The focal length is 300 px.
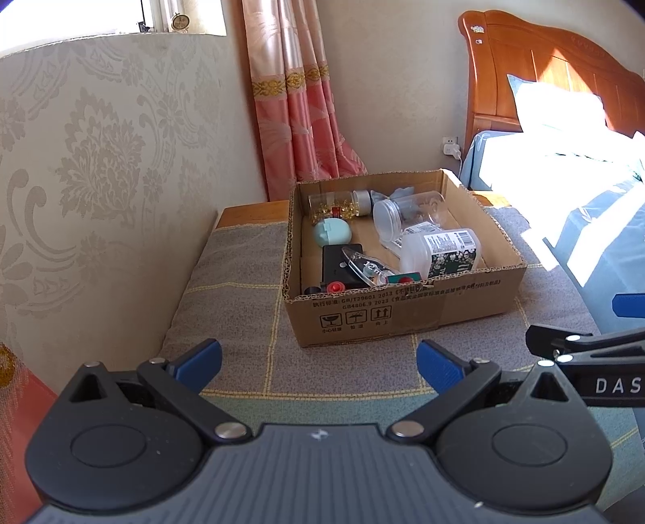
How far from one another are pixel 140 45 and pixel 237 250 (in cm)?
33.7

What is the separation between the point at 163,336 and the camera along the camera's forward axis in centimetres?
33.8

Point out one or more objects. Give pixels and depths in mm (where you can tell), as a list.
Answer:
- clear jar (403, 210)
- white labelled bottle (442, 252): 289 mm
- open cardboard box (403, 315): 284 mm
- papered wall (101, 161): 231 mm
- mat (242, 290): 376 mm
- mint green case (333, 233): 396 mm

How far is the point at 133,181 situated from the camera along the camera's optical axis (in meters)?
0.29

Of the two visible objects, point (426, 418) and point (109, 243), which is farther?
point (109, 243)

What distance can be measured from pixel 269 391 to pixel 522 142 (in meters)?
1.36

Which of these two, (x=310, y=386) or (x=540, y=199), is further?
(x=540, y=199)

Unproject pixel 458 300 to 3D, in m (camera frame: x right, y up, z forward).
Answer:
(0.140, -0.030, 0.277)

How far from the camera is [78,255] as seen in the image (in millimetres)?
204

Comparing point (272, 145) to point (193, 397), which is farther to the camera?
point (272, 145)

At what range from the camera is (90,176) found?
0.22 meters

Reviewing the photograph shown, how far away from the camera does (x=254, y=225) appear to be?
48.7 centimetres

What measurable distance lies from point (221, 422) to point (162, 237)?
35.7 centimetres

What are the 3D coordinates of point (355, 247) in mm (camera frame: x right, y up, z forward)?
(46, 29, 380)

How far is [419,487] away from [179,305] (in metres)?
0.39

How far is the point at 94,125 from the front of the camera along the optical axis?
0.21 meters

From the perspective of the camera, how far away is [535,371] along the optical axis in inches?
2.94

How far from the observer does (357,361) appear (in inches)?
11.58
